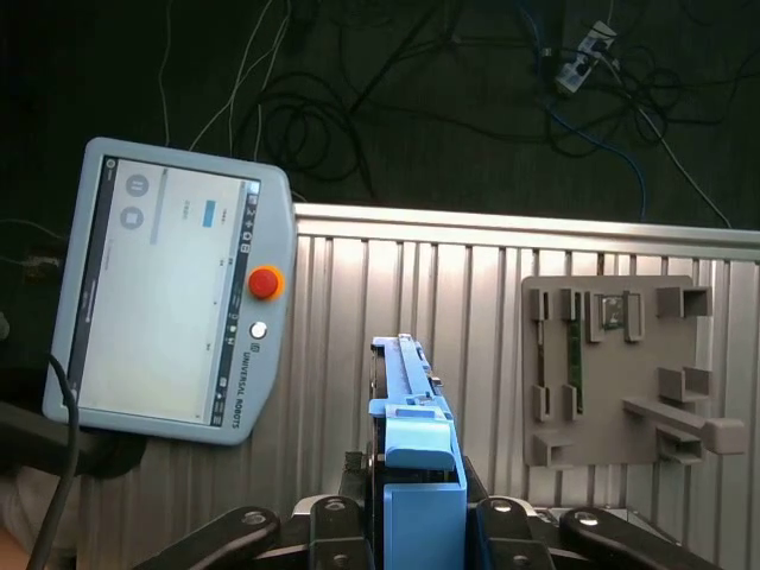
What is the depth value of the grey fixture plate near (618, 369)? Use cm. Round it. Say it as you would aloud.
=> fifty-four centimetres
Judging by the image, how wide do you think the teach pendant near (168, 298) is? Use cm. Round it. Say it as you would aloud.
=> twenty-three centimetres
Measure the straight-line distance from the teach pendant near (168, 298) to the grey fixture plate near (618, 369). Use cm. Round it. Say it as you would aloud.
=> fifty centimetres
